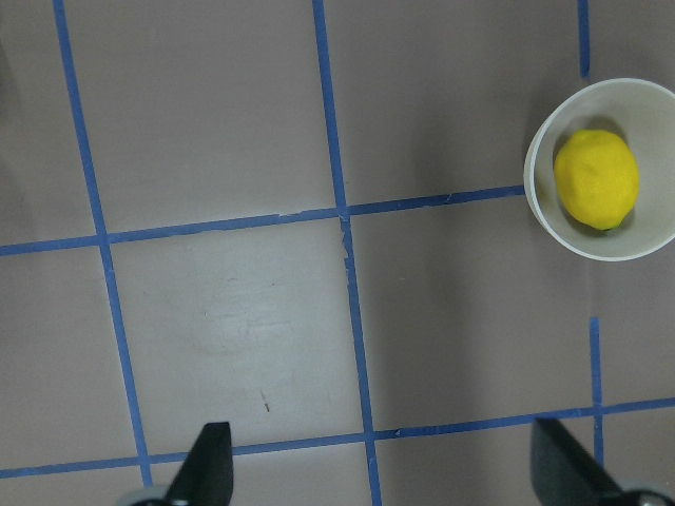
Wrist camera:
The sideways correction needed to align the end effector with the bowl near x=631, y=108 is 24.7cm to the right.
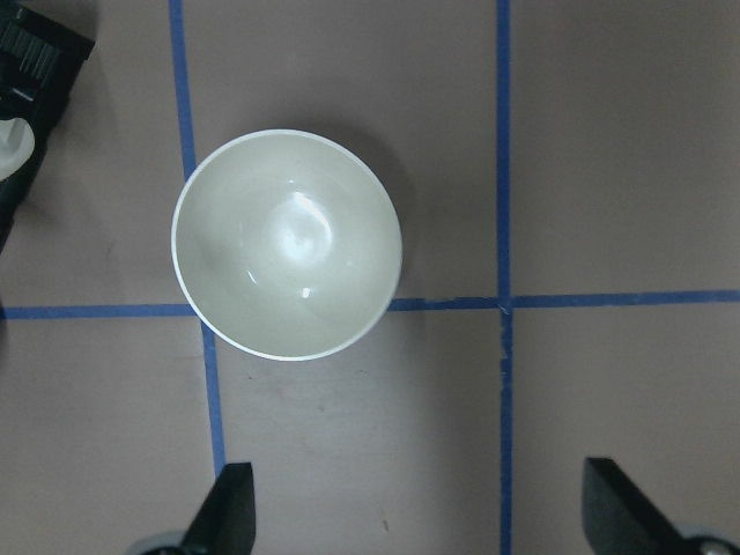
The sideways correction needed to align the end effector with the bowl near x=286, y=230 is 8.3cm to the left.
